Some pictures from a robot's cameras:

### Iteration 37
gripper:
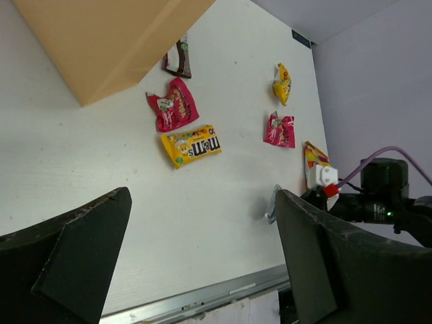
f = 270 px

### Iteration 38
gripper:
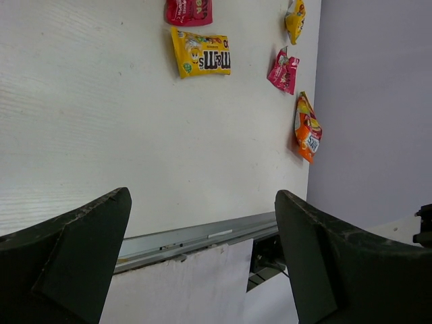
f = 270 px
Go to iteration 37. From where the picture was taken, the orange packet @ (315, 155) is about 74.6 cm away.

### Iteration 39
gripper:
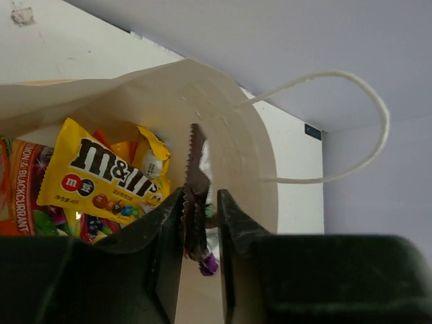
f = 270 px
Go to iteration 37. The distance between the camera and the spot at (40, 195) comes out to 34.0 cm.
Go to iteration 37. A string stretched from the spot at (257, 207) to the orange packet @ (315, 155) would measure 27.2 cm.
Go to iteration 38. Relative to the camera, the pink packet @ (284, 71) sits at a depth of 60.0 cm.
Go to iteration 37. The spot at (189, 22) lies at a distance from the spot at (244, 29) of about 42.5 cm.
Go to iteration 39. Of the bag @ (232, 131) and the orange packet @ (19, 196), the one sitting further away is the bag.
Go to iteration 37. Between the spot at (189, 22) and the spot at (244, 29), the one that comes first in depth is the spot at (189, 22).
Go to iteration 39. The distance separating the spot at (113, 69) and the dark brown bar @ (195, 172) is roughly 35.5 cm.
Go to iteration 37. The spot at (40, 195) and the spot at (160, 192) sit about 17.6 cm from each other.
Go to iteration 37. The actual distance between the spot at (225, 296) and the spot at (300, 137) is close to 47.8 cm.
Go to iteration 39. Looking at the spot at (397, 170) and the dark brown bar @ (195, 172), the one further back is the spot at (397, 170).
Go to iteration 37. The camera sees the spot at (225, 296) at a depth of 49.8 cm.
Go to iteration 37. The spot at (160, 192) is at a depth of 45.1 cm.
